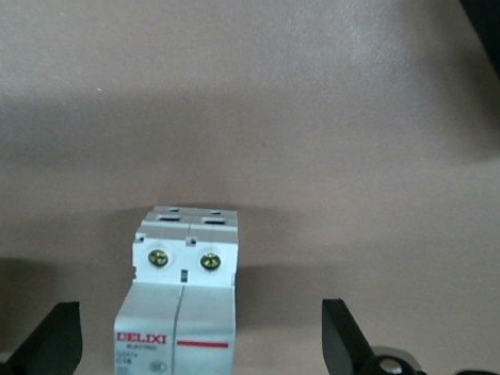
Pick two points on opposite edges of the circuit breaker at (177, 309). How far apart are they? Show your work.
True span ≈ 3.5 cm
Edges: (120, 308), (234, 311)
Span in pixels = √((234 − 120)² + (311 − 308)²) = 114 px
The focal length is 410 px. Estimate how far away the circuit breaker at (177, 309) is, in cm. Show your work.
Depth = focal length × true span ÷ span in pixels = 410 × 3.5 ÷ 114 = 12.6 cm
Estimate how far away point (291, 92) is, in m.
0.170
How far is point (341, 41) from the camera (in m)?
0.165
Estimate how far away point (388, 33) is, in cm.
16.4
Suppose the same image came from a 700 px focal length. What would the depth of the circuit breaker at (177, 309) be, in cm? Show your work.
Depth = focal length × true span ÷ span in pixels = 700 × 3.5 ÷ 114 = 21.5 cm
